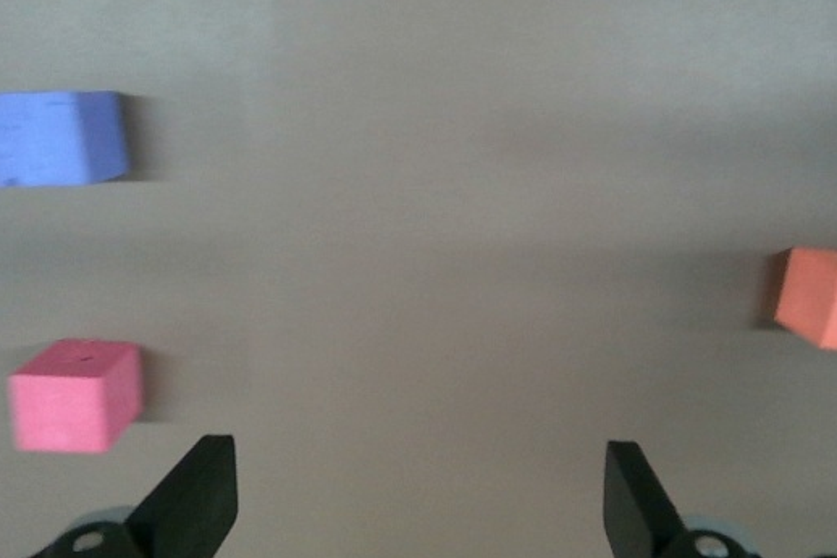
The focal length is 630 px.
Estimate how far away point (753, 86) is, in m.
0.47
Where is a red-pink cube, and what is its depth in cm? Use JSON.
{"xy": [76, 393], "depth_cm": 43.6}
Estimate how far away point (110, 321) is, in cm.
48.5
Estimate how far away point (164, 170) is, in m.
0.46
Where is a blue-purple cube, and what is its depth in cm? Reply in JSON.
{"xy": [41, 138], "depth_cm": 39.1}
